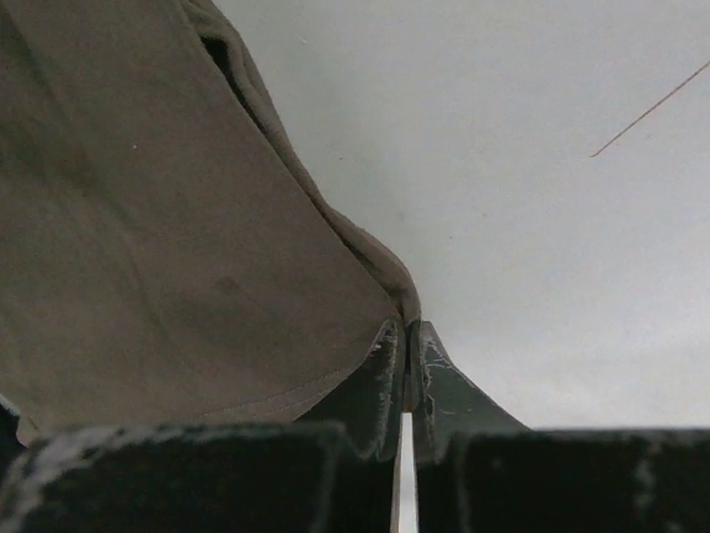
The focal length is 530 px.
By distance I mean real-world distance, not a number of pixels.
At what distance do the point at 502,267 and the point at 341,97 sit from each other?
0.195 ft

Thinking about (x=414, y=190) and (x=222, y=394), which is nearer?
(x=414, y=190)

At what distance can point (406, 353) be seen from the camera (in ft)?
0.379

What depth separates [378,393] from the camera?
92 mm

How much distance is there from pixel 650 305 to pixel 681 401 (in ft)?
0.100

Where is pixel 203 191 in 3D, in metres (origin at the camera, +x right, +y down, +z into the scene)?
(-0.040, -0.020, 0.148)

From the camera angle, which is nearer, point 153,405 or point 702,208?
point 702,208

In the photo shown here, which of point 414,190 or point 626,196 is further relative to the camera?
point 414,190

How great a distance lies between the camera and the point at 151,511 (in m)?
0.033

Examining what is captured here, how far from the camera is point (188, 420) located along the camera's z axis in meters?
0.194

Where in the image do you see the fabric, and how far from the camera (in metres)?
(113, 217), 0.163 metres

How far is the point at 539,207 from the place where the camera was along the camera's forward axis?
0.124 metres

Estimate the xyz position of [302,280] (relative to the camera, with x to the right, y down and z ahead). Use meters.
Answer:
(-0.014, 0.004, 0.152)

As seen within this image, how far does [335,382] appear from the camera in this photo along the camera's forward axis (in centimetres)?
16.4

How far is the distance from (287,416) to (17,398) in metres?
0.117

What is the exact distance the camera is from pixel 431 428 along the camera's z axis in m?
0.075

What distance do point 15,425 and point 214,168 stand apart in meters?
0.187

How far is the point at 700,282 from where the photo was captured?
0.116m
